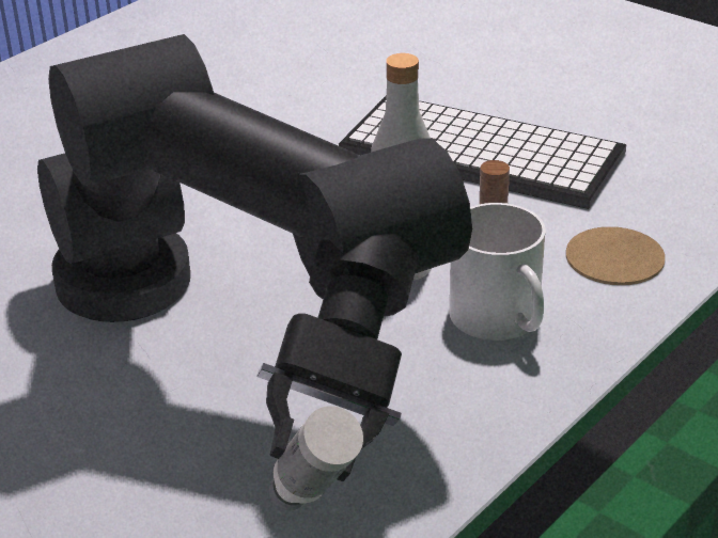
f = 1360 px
Operator: Do you think point (136, 304) or the bottle at (315, 457) is closer to the camera?
Robot: the bottle at (315, 457)
Operator: camera to the keyboard at (514, 142) distance pls
No need to be exact.
Robot: 1.5 metres
Operator: Along the viewing direction, how far away is the mug at (499, 280)? No need to be exact.
Robot: 1.2 metres
Operator: what is the distance from camera to point (550, 520) minus the distance to point (401, 405)
No need to be exact.
Robot: 1.1 metres
